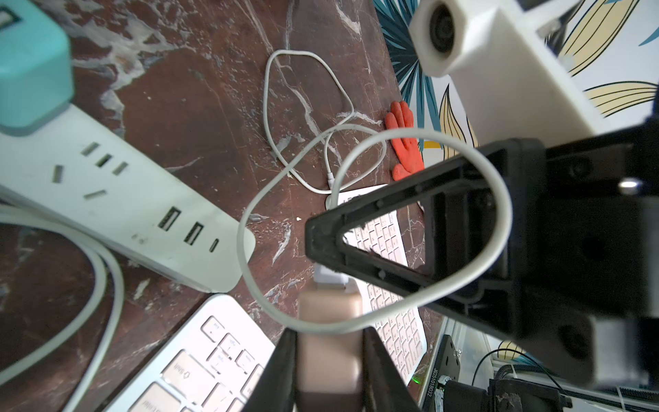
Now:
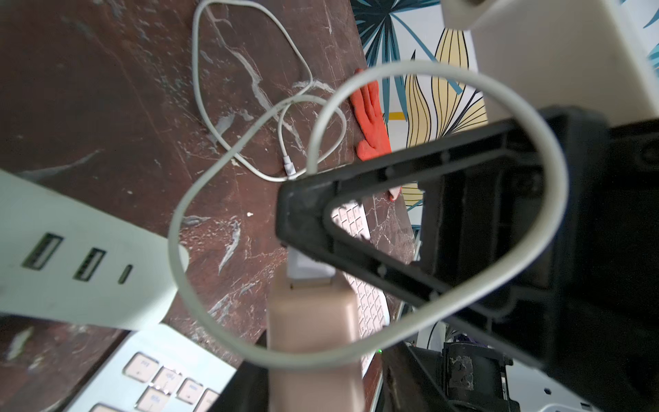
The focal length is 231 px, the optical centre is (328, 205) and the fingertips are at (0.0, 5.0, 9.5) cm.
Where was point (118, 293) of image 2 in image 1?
[208, 258]
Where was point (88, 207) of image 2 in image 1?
[197, 194]
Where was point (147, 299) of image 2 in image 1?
[225, 268]
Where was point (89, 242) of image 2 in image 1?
[195, 217]
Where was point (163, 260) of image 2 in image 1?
[235, 245]
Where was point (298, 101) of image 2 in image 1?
[340, 129]
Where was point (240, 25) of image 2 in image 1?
[298, 70]
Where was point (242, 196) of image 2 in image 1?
[293, 203]
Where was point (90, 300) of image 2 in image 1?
[192, 260]
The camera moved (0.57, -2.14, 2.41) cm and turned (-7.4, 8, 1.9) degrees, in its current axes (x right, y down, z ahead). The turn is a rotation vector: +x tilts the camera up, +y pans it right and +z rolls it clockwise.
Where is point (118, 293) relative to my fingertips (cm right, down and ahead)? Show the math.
Match in image 1: (208, 258)
Lens distortion: small
Corrected for the turn = (208, 258) rotated by (7.4, -8, -1.9) degrees = (169, 235)
Shift in y = 235 - 293 = -58 px
Pixels from centre = 235 - 205 = 30 px
Depth = (focal length * move down - pixels from centre * move ahead) / shift = (231 * (-2.14) - 30 * 2.41) / (-58) = (-494.34 - 72.3) / (-58) = -566.64 / (-58) = 9.8 cm
Right of the camera: about -8.9 cm
Down from the camera: about 3.5 cm
From the fingertips = (right, down, depth) - fingertips = (-8.9, 3.5, 9.8) - (0.0, 5.0, 9.5) = (-8.9, -1.5, 0.3) cm
Is that point where the fingertips would close? no
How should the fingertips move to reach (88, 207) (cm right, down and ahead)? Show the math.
Match in image 1: (197, 194)
Lens distortion: small
Corrected for the turn = (197, 194) rotated by (7.4, -8, -1.9) degrees = (147, 167)
Shift in x = 147 - 88 = 59 px
Pixels from centre = 147 - 328 = -181 px
Depth = (focal length * move right - pixels from centre * move ahead) / shift = (231 * 0.57 - (-181) * 2.41) / 59 = (131.67 - (-436.21)) / 59 = 567.88 / 59 = 9.6 cm
Right of the camera = (x - centre x) * depth / focal length = (88 - 328) * 9.6 / 231 = -10.0 cm
Down from the camera = (y - centre y) * depth / focal length = (207 - 205) * 9.6 / 231 = 0.1 cm
From the fingertips = (right, down, depth) - fingertips = (-10.0, 0.1, 9.6) - (0.0, 5.0, 9.5) = (-10.0, -4.9, 0.1) cm
Is that point where the fingertips would close? no
